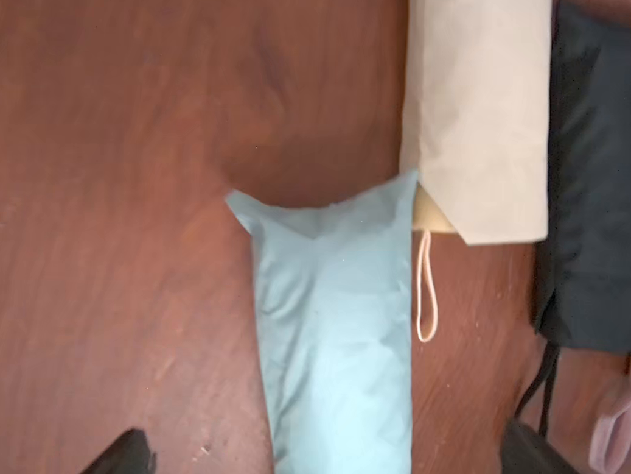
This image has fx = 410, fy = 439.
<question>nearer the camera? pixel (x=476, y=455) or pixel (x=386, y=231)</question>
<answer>pixel (x=386, y=231)</answer>
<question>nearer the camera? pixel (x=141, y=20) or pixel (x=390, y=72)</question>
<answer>pixel (x=141, y=20)</answer>
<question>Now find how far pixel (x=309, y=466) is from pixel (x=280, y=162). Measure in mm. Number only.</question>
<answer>124</answer>
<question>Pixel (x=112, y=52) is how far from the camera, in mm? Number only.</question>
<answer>174</answer>
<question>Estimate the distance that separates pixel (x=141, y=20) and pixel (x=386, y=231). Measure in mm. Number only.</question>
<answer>135</answer>
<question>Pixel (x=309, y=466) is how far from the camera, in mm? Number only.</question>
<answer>176</answer>
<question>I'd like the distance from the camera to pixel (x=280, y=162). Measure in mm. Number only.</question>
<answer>196</answer>
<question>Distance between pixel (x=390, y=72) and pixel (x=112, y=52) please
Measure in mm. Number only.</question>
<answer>128</answer>
